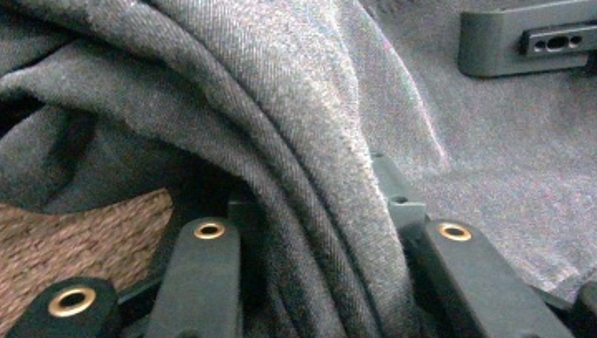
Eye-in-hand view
Tell me the distance from the camera to the grey cloth at column 315, row 169. Roughly is fine. 6 cm.
Distance from camera: which is greater, the spot at pixel column 125, row 174 or the spot at pixel column 269, row 96? The spot at pixel column 125, row 174.
i need the depth for the spot at pixel column 45, row 280
Roughly is fine. 19 cm.
Roughly how far is the grey cloth at column 315, row 169 from the spot at pixel column 239, row 186 in the actual scene? Roughly is fine. 2 cm.
How far into the scene is the spot at pixel column 322, row 130, counting from the camera? Roughly is fine. 6 cm.
Find out if the spot at pixel column 146, row 82 is farther than 5 cm from the camera
Write 1 for yes and 0 for no. 1
What is the Euclidean distance between the spot at pixel column 125, row 174 and the spot at pixel column 327, row 224? Roughly is fine. 5 cm.
